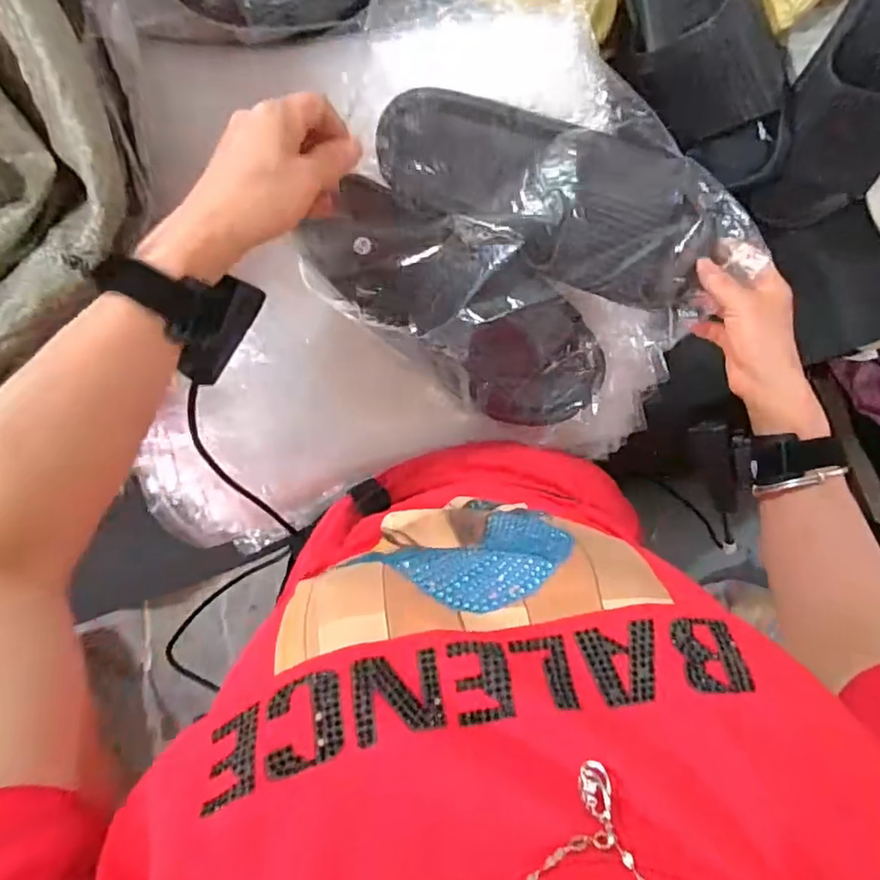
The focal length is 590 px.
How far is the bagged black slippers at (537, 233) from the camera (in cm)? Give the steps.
Endpoints: (380, 115), (676, 341)
Actual size ≈ 27.9 cm
Size in pixels = √((676 − 380)² + (341 − 115)²) = 372 px
Depth = focal length × actual size / size in pixels = 590 × 27.9 / 372 = 44.2 cm
